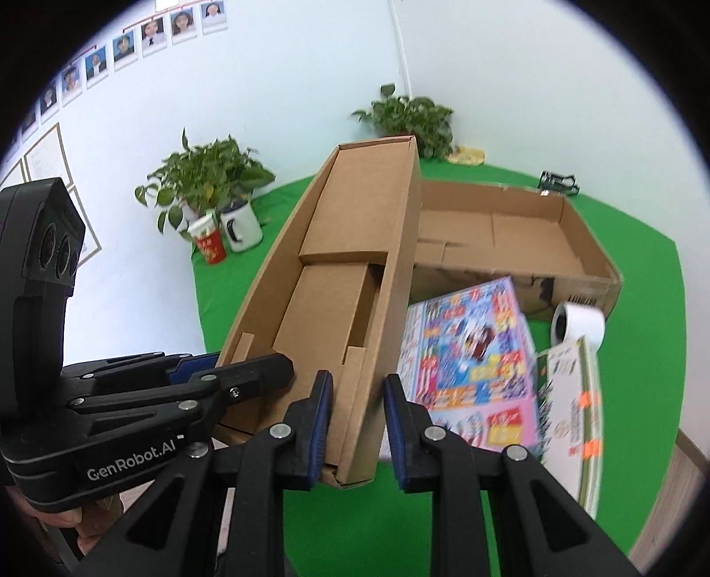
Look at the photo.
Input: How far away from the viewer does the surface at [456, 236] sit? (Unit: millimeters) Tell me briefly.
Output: Relative to the camera, the surface at [456, 236] sits at a depth of 466 mm.
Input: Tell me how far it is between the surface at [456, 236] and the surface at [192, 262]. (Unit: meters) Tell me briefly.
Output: The straight-line distance between the surface at [456, 236] and the surface at [192, 262] is 0.647 m.
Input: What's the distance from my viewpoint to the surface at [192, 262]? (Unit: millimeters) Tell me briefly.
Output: The z-distance from the camera to the surface at [192, 262] is 627 mm.
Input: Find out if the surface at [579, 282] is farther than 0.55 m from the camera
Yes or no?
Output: No
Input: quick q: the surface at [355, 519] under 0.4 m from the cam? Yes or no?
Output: Yes
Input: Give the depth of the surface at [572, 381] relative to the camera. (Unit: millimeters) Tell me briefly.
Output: The surface at [572, 381] appears at a camera distance of 163 mm.
